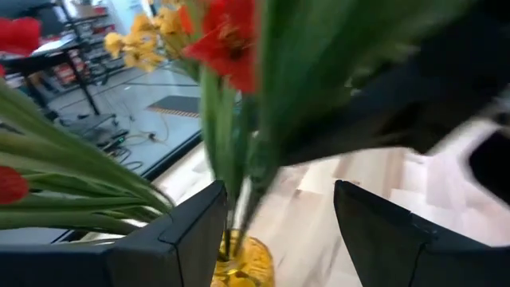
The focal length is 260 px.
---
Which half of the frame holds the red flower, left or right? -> left
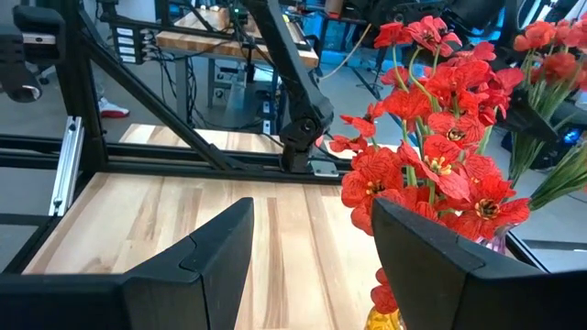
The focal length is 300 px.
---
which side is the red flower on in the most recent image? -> right
